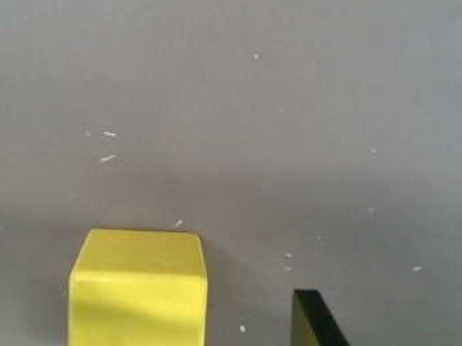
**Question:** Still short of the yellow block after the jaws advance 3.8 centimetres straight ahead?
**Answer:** no

